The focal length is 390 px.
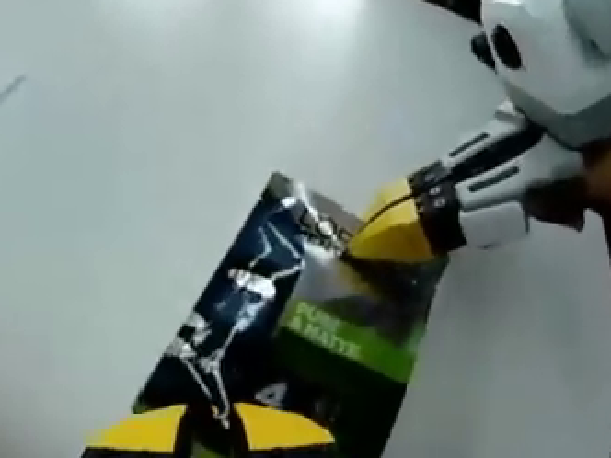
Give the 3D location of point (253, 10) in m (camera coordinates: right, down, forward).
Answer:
(-0.046, -0.243, 0.383)

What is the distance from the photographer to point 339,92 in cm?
31.6

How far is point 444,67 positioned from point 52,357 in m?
0.443

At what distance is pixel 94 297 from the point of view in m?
0.178

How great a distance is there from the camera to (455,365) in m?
0.203

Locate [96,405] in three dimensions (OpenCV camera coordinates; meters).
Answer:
(-0.093, 0.084, 0.149)

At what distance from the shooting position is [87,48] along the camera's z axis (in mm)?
299

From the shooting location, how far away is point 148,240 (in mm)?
204

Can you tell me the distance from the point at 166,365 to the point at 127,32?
0.323 metres

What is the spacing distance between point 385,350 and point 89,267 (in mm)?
163

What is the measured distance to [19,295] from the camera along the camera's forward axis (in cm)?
16.6

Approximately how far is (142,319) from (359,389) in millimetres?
114

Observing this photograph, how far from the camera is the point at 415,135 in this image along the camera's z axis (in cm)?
30.5

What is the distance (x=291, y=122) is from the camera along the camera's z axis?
281 millimetres

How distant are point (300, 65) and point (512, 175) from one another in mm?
229

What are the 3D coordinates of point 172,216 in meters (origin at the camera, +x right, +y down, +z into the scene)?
(-0.077, -0.008, 0.216)

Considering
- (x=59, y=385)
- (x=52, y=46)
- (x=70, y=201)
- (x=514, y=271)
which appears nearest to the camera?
(x=59, y=385)

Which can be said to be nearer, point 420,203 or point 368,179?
point 420,203

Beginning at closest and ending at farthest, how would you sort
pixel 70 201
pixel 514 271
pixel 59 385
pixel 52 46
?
pixel 59 385, pixel 70 201, pixel 514 271, pixel 52 46

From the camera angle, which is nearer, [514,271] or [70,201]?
[70,201]

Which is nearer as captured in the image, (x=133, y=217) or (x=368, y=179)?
(x=133, y=217)

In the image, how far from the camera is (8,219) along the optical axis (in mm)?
188

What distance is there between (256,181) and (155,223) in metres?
0.069
